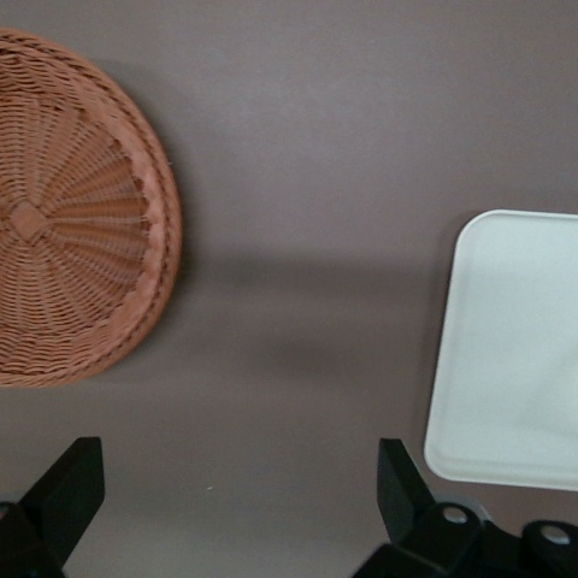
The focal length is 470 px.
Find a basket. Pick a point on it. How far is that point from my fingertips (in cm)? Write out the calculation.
Where the fingertips would meet: at (244, 444), depth ≈ 16.3 cm
Basket: at (36, 231), depth ≈ 42.5 cm
Forward = object depth − fingertip depth = 42.5 − 16.3 = 26.2 cm
Right of the fingertips ≈ -20.9 cm
Down from the fingertips ≈ -11.0 cm
Total distance = √(forward² + right² + down²) = √(26.2² + (-20.9)² + (-11.0)²) = 35.3 cm
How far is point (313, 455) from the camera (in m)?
0.482
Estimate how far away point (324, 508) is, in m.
0.496
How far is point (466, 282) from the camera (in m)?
0.425
